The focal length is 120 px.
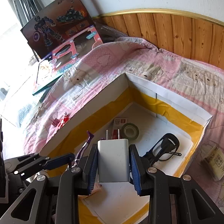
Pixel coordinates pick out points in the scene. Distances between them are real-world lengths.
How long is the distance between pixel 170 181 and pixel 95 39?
0.657 m

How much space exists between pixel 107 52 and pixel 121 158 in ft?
1.673

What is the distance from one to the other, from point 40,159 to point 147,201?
0.239 meters

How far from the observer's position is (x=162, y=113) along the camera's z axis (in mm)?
280

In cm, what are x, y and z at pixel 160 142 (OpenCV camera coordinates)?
(11.7, 7.2, 25.7)

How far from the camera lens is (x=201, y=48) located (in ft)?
1.114

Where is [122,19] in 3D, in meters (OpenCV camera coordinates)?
(0.058, -0.524, 0.513)

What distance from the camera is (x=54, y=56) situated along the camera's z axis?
625 millimetres

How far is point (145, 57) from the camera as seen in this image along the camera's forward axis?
1.704 ft

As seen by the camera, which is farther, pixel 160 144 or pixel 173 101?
pixel 160 144

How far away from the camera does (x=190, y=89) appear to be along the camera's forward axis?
0.336 meters

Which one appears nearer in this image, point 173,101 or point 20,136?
point 173,101

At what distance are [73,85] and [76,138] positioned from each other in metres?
0.330

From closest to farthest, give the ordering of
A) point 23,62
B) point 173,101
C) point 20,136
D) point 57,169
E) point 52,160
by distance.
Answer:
1. point 52,160
2. point 173,101
3. point 57,169
4. point 20,136
5. point 23,62

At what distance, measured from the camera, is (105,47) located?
48.3 cm

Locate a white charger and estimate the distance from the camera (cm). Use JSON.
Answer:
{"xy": [113, 160], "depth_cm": 10.4}

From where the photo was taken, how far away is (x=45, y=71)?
2.007 ft

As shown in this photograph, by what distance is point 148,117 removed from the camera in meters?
0.323
